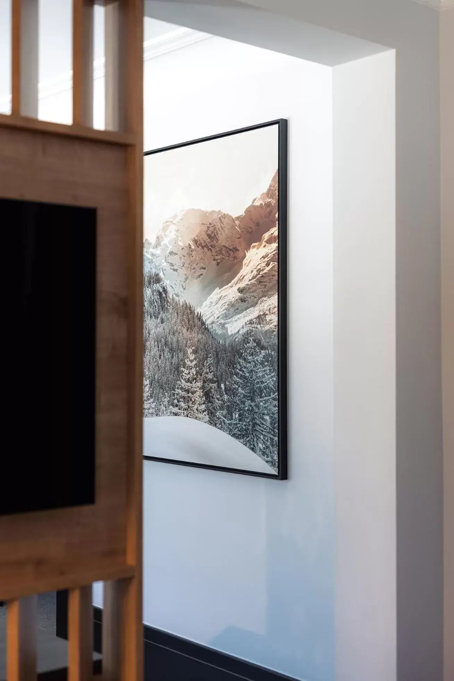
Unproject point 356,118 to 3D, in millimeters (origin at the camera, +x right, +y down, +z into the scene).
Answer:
(451, -769, 2811)

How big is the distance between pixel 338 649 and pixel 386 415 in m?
0.84

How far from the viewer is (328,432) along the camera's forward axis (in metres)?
3.15

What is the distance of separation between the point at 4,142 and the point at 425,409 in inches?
65.9

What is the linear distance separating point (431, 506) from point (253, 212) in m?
1.38

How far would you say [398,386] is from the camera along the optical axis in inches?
107

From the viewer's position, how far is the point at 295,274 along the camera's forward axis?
3.26 metres

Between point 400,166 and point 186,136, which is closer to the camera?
point 400,166

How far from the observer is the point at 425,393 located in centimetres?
284

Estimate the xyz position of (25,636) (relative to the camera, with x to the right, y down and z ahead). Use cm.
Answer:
(-51, 74, 204)

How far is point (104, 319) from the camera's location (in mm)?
2111

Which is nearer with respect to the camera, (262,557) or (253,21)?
(253,21)

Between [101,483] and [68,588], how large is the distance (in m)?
0.28

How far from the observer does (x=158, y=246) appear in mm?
3885

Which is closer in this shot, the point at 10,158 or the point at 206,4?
the point at 10,158

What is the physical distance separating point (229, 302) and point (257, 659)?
1511mm

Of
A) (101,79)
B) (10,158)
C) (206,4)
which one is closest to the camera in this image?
(10,158)

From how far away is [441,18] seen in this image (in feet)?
9.62

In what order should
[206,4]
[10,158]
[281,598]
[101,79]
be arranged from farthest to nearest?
[101,79] → [281,598] → [206,4] → [10,158]

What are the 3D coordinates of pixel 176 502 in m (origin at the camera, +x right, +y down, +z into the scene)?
(-0.24, 0.76, 3.83)

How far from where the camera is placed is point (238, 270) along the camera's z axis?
11.3 feet

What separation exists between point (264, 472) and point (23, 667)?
148cm

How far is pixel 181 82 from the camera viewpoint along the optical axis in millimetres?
3803
